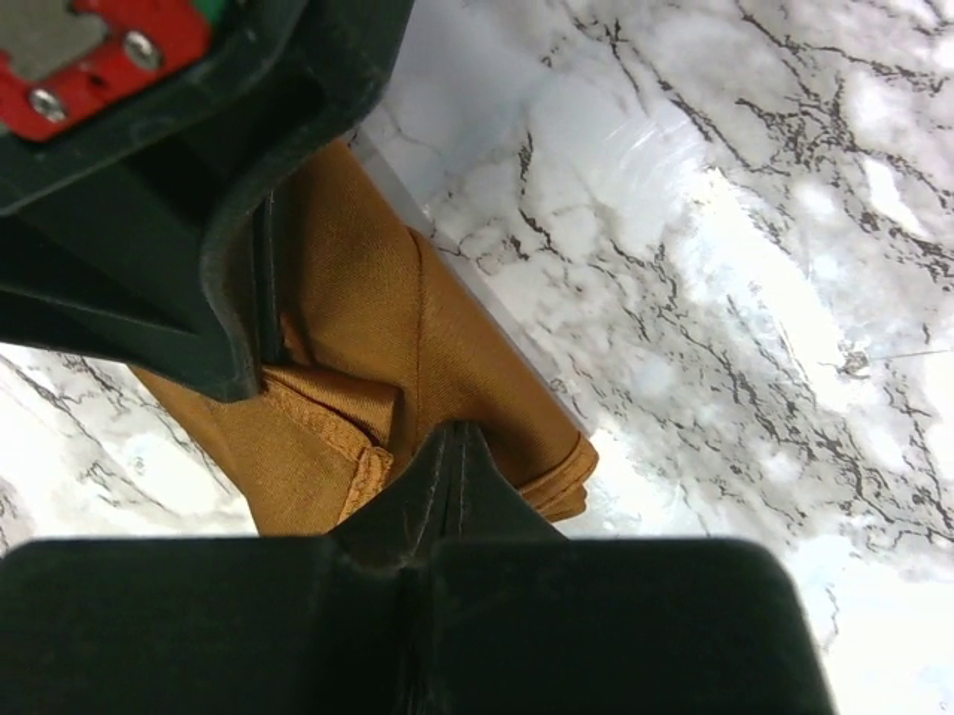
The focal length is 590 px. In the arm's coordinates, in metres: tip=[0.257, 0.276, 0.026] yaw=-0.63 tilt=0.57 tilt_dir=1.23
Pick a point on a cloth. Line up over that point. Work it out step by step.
Cloth: at (395, 353)
Where the gripper would land: (467, 416)
Error right in the image: about -0.015 m
Error up in the image: about 0.021 m
Image right, in the arm's axes = (cos(yaw), sin(yaw)) = (cos(-0.63), sin(-0.63)) = (0.808, -0.589)
Image up, in the arm's axes = (-sin(yaw), cos(yaw)) = (0.589, 0.808)
Move = error right * image right + error up * image up = -0.015 * (0.808, -0.589) + 0.021 * (0.589, 0.808) = (0.000, 0.026) m
Goal = tip + move = (0.257, 0.276) + (0.000, 0.026) = (0.257, 0.302) m
Length of the move = sqrt(0.000^2 + 0.026^2) = 0.026 m
Lined up already (within 0.02 m)? 0.026 >= 0.02, so no
